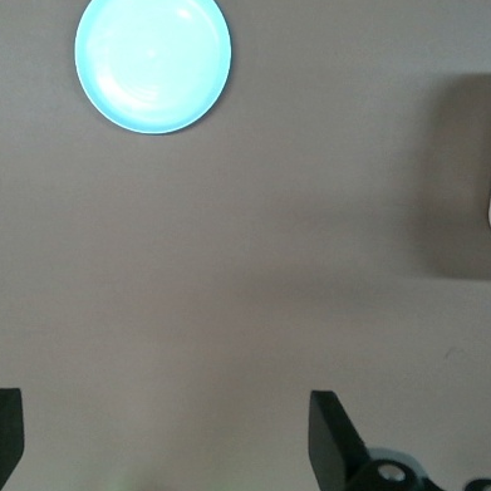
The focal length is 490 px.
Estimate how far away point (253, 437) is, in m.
0.683
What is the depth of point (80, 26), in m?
0.569
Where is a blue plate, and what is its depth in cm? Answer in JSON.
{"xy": [151, 40], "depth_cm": 58.1}
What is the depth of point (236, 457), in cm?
68.9
